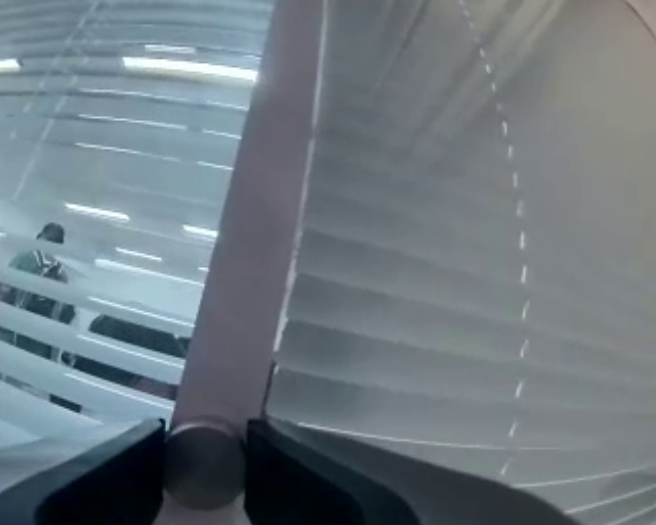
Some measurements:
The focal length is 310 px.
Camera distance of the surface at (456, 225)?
19.2 cm
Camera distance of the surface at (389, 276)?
16.9 cm
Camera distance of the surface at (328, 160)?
17.5 cm
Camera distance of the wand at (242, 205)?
11.5 cm
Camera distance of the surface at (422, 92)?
21.8 cm
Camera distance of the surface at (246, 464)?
9.5 cm
